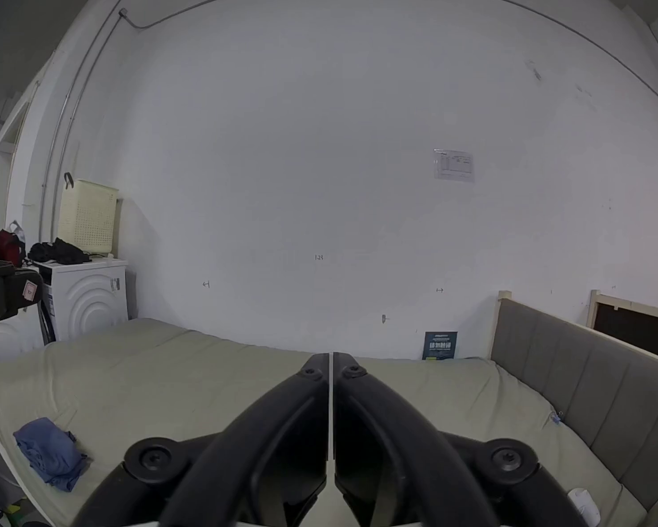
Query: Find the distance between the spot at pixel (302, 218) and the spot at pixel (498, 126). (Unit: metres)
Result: 1.214
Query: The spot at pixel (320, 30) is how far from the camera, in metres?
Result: 1.146
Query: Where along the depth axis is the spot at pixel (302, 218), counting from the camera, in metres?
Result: 1.236
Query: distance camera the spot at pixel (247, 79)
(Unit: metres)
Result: 1.229
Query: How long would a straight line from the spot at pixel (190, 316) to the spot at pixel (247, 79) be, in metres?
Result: 1.496
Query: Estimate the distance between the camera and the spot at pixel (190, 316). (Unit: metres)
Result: 1.365
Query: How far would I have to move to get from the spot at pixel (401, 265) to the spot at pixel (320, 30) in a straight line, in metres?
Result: 1.539
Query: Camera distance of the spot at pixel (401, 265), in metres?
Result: 1.187
